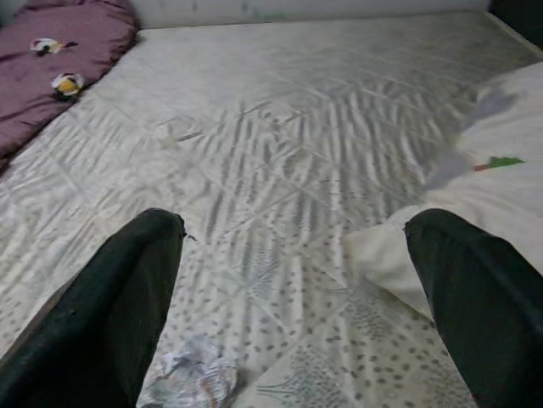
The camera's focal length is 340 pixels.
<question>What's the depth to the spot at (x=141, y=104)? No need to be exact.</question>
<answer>I'd say 33 in.</answer>
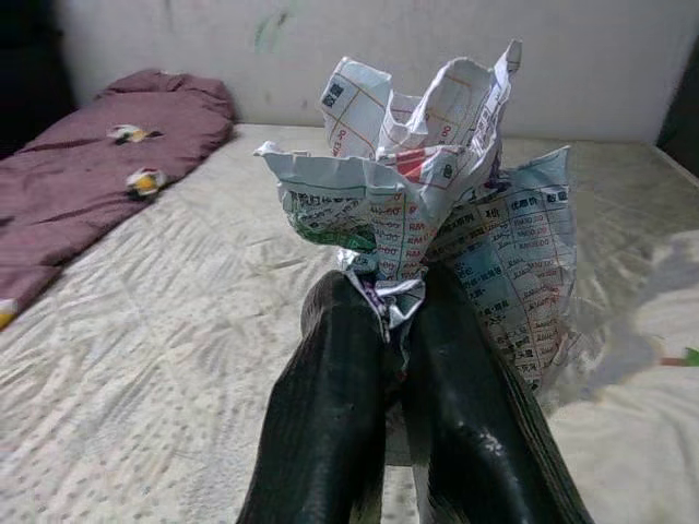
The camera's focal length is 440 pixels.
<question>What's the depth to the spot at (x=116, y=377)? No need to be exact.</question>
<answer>I'd say 22 in.</answer>
